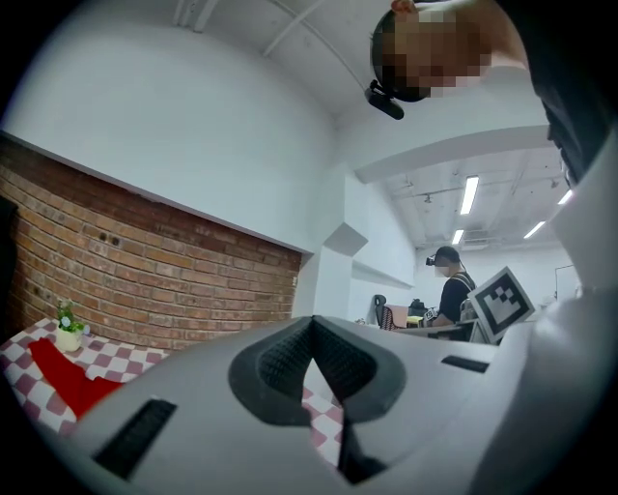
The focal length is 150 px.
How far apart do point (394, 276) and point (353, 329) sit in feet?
9.129

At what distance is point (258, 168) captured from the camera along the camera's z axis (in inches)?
28.75

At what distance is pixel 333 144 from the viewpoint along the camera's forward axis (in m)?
1.326

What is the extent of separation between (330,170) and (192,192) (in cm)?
99.3

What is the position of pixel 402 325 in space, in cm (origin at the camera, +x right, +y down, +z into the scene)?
(90.9, 76.8, 119.0)

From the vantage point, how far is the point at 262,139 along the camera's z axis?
0.747 m

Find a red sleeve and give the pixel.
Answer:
(69, 382)

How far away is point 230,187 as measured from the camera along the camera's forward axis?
620mm

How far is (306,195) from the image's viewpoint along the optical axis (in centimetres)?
98.9

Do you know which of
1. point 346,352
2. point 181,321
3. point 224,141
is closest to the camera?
point 346,352

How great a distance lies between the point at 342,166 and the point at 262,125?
0.645 metres

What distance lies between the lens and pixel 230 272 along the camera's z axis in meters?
0.726

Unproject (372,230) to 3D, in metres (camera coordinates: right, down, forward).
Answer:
(0.803, -0.209, 1.774)

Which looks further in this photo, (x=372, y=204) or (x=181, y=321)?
(x=372, y=204)

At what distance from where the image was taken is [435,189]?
213.9cm

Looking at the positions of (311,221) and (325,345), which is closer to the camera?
(325,345)

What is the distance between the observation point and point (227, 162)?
607 mm

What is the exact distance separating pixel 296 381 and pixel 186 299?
0.761 meters
